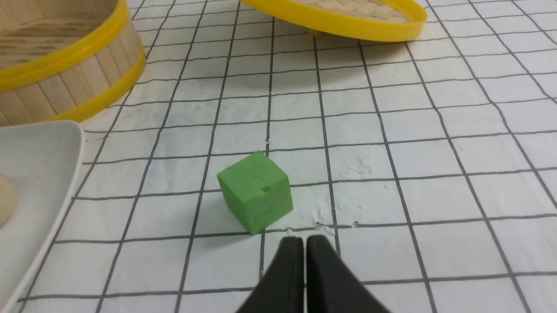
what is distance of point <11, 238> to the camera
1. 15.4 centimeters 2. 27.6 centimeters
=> 2
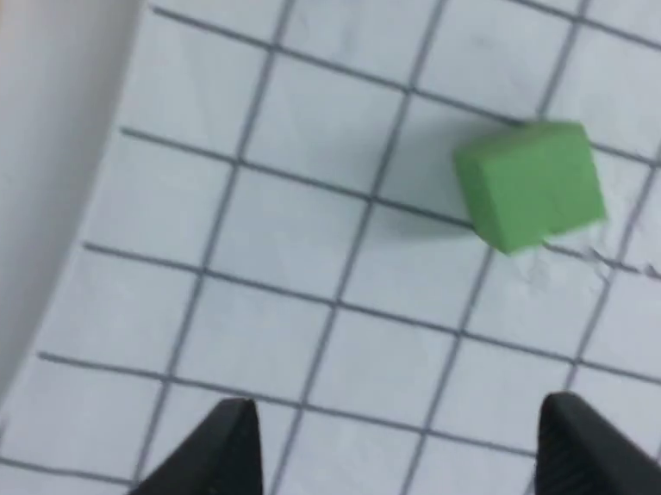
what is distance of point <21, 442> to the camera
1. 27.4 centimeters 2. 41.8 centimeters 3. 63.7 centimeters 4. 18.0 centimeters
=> 1
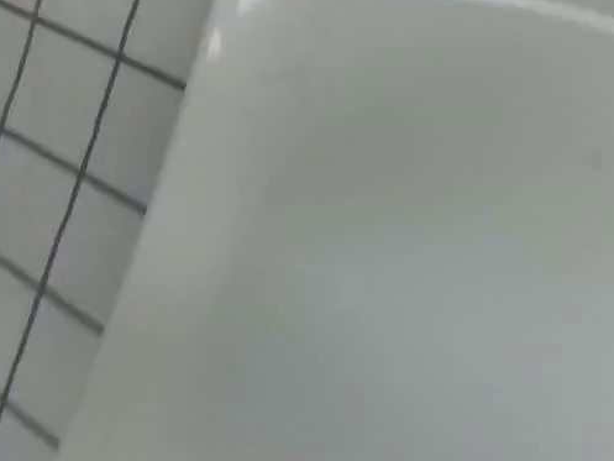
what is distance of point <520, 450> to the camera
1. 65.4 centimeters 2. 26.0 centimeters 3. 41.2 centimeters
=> 2
